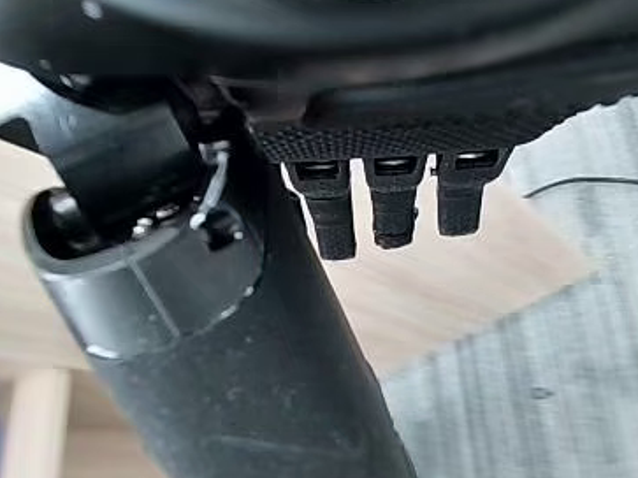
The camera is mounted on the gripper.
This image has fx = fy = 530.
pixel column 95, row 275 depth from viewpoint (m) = 0.063
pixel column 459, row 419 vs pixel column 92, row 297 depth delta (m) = 0.595
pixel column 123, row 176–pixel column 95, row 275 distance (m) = 0.012
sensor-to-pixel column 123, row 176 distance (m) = 0.064
